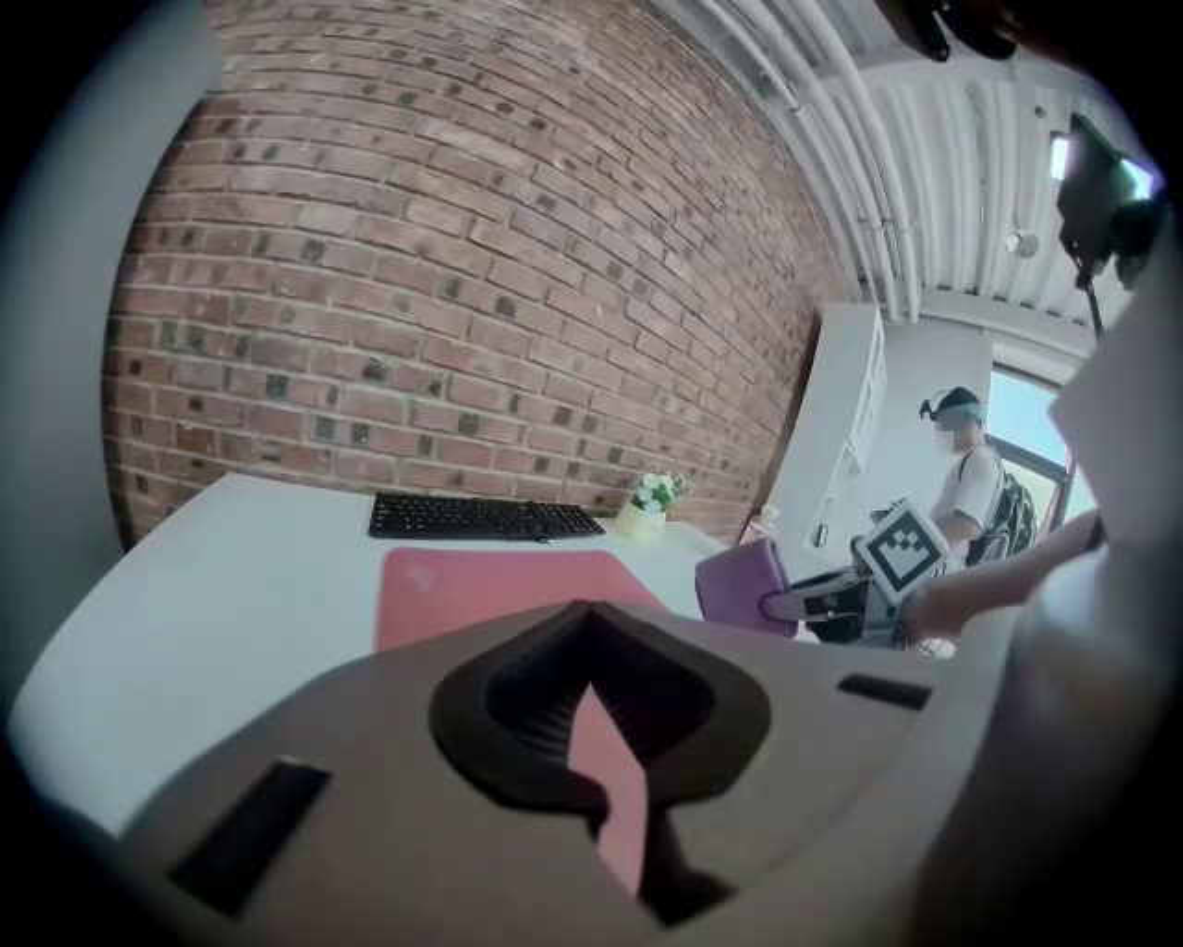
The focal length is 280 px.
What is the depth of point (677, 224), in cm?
57.9
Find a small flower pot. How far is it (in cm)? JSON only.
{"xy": [642, 528], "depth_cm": 64.7}
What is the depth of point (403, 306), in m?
0.39
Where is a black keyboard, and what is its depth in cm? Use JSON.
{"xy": [400, 515], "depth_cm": 39.4}
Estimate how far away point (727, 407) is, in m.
0.92
